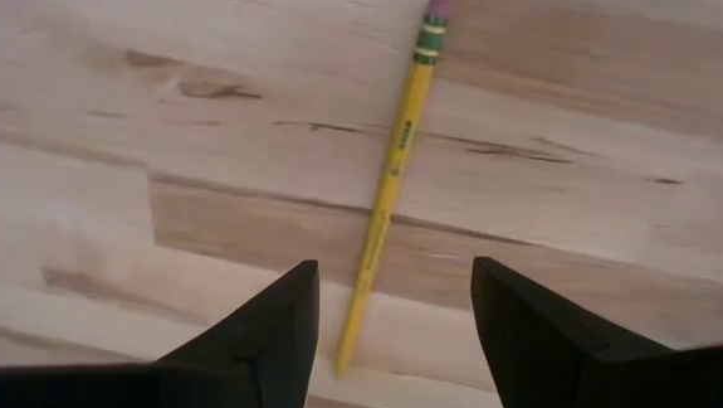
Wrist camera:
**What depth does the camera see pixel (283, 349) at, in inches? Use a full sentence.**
Along the camera's viewing axis, pixel (283, 349) is 2.7 inches out.

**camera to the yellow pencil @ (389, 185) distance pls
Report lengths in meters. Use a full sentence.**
The yellow pencil @ (389, 185) has a depth from the camera of 0.157 meters.

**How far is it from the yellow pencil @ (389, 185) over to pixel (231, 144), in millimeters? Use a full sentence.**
The yellow pencil @ (389, 185) and pixel (231, 144) are 64 millimeters apart.

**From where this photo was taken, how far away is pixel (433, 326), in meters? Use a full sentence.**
Seen from the camera, pixel (433, 326) lies at a depth of 0.197 meters.

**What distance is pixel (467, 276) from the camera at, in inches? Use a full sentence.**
The distance between the lens and pixel (467, 276) is 7.0 inches.

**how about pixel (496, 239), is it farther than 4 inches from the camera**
yes

